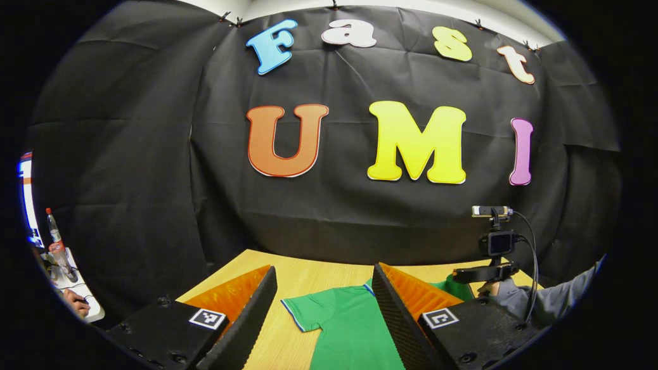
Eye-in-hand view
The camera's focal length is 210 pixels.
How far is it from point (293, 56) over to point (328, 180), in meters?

0.608 meters

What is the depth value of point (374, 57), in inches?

24.7 inches

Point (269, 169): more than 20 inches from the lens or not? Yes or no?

yes

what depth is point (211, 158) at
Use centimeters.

68.7 centimeters

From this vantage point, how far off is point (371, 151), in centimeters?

64.4 centimeters

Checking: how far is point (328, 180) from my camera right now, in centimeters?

67.0 centimeters

